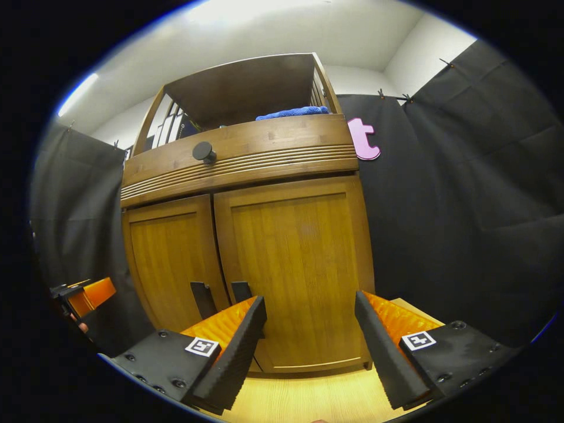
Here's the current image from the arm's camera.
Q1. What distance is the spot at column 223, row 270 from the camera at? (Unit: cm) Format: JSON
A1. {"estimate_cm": 31.1}

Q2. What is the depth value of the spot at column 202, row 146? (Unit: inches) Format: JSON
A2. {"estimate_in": 12.1}

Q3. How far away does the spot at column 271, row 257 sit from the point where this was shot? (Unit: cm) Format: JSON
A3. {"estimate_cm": 31.1}

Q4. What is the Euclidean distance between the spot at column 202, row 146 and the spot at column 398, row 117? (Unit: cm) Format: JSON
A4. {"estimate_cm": 130.6}

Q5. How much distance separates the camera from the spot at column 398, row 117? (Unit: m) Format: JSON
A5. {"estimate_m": 0.974}

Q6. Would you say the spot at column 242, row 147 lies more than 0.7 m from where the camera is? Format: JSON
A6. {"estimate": false}

